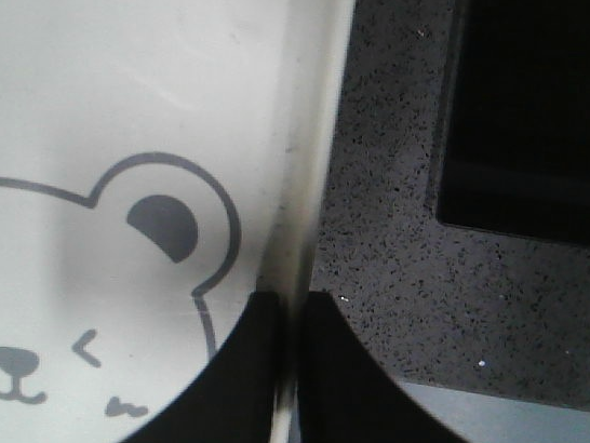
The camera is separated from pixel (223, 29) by 12 cm.
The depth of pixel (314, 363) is 9 cm.
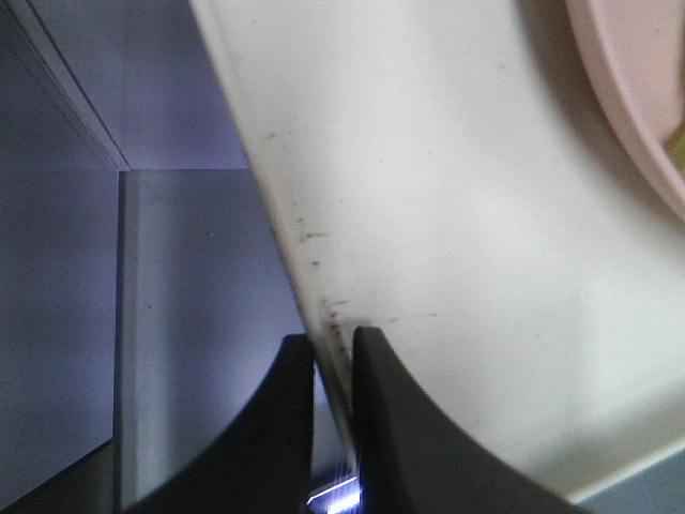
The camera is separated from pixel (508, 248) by 14 cm.
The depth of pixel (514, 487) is 6 cm.
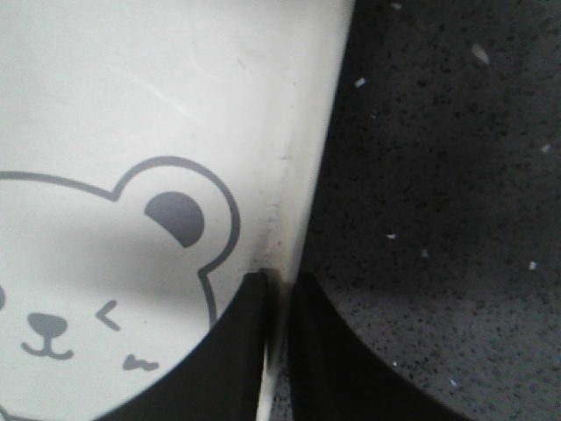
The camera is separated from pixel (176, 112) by 12 cm.
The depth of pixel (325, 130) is 14 cm.
